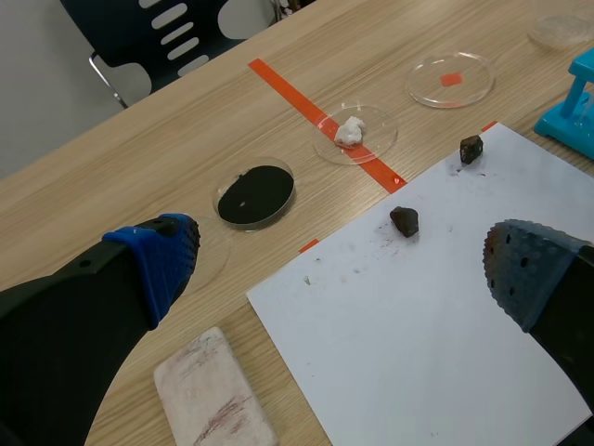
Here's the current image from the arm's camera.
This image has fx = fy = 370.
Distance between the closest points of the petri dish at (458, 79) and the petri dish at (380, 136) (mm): 36
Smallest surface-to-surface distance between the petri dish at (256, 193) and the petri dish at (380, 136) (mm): 34
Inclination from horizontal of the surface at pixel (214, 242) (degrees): 2
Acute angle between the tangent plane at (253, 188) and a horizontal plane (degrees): 2
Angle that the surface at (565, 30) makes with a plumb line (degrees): 89
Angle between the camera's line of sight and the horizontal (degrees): 52
